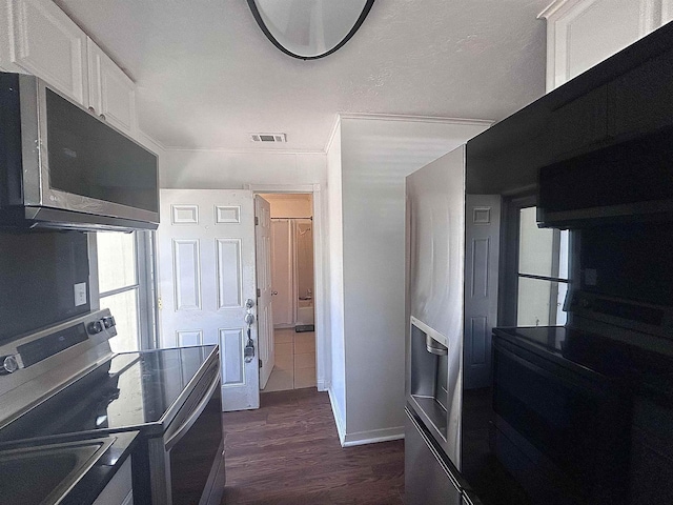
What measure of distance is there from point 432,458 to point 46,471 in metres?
1.23

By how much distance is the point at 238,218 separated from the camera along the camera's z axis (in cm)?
281

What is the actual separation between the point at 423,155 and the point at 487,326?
66.7 inches

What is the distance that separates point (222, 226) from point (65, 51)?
5.56ft

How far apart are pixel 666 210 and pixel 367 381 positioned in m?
2.10

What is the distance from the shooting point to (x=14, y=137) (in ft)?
2.55

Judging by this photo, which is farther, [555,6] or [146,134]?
[146,134]

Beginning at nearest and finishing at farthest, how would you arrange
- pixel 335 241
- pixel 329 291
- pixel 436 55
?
1. pixel 436 55
2. pixel 335 241
3. pixel 329 291

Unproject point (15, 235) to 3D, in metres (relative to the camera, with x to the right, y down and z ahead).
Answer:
(-1.22, -0.07, 1.16)

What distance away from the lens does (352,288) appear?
2.25 meters

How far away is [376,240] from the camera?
7.41ft

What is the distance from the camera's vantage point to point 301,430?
244 cm

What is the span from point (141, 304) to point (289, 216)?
2956 millimetres

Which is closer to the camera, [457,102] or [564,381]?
[564,381]

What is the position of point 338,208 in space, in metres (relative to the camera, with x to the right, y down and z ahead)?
(0.01, -0.34, 2.35)

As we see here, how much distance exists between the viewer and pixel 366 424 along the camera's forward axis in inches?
89.9

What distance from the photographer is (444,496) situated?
112 centimetres

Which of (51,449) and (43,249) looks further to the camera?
(43,249)

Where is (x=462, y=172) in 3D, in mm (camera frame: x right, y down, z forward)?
(406, -260, 985)

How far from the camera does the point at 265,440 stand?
7.66ft

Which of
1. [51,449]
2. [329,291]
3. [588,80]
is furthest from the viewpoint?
[329,291]

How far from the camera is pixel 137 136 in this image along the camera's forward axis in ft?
5.56

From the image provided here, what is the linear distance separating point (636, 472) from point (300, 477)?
1.94 meters
